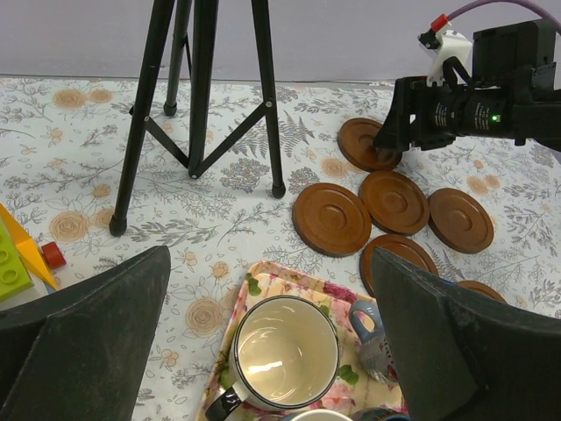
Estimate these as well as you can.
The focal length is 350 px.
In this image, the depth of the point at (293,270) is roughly 15.8 inches.
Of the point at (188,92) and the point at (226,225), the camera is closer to the point at (226,225).
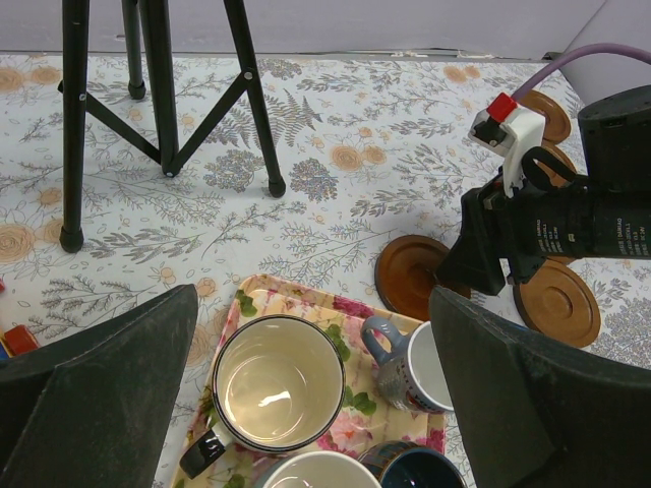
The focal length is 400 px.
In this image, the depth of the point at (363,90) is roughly 22.2 inches.
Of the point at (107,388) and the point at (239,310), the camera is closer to the point at (107,388).
